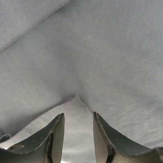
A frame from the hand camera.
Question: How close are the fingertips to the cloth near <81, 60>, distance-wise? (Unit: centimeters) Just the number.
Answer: 5

